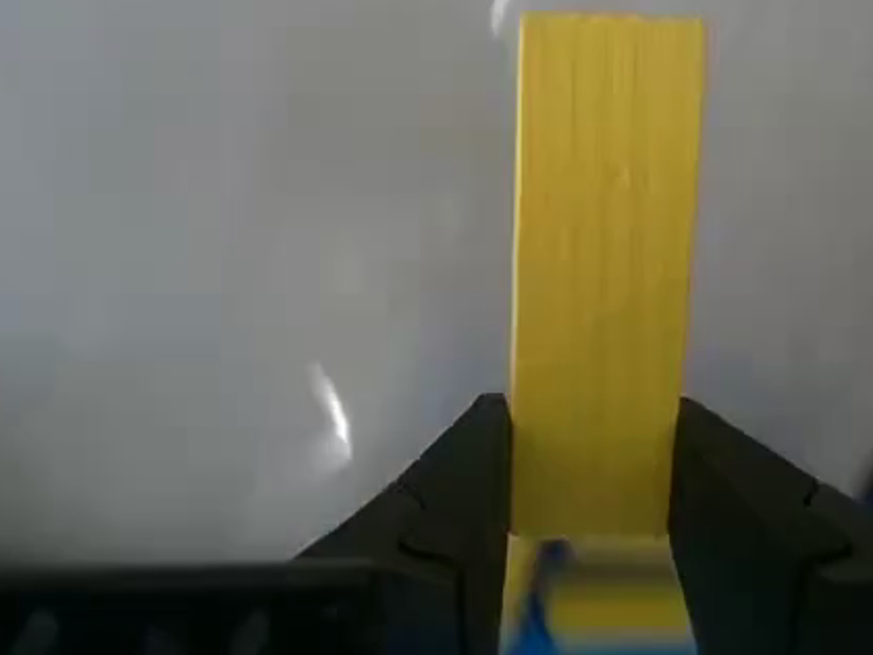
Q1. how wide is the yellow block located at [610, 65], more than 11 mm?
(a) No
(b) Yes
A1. b

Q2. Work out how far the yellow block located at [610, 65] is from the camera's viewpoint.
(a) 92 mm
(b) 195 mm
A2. a

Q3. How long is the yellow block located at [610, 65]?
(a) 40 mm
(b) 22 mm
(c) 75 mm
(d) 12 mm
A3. c

